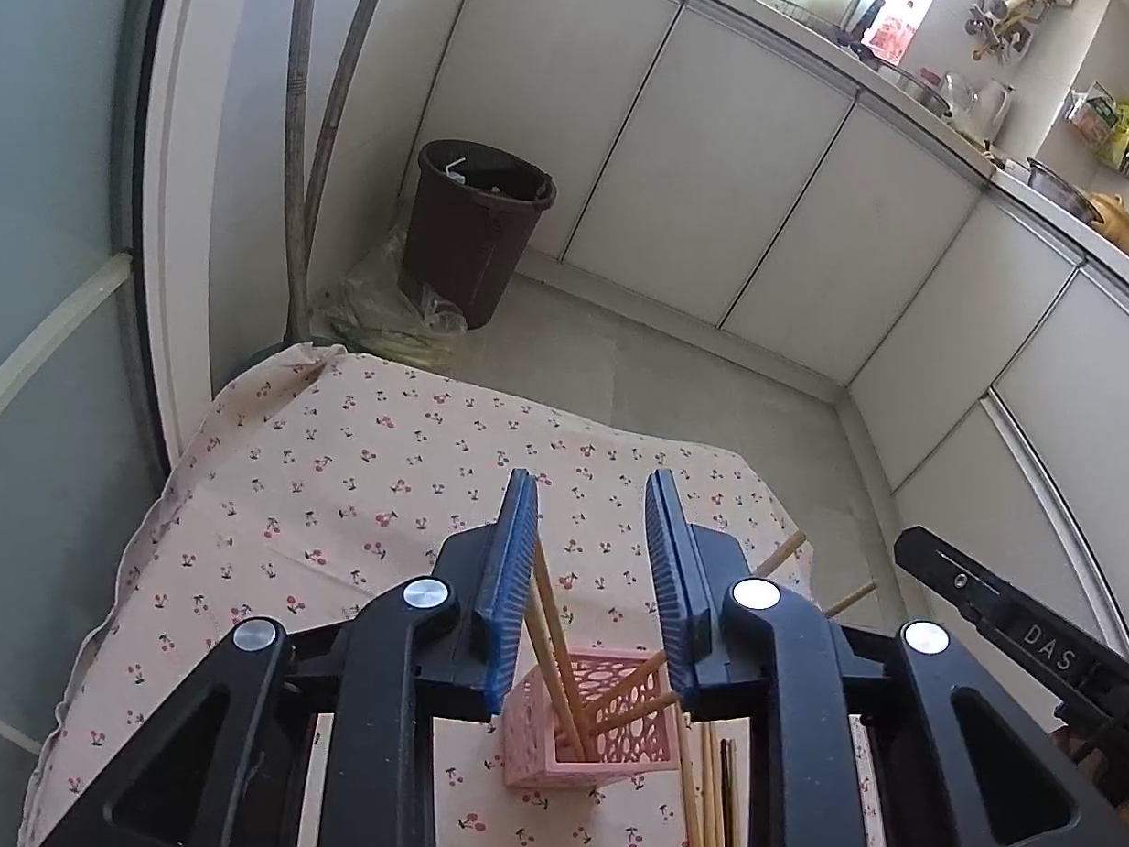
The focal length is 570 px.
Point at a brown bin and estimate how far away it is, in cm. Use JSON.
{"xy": [477, 228], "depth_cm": 91.3}
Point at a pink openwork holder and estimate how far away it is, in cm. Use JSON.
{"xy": [596, 736], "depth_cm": 28.3}
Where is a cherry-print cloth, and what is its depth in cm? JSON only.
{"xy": [376, 484], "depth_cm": 42.7}
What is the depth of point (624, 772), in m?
0.237
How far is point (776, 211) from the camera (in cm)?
114.3
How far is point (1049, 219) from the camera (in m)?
0.812
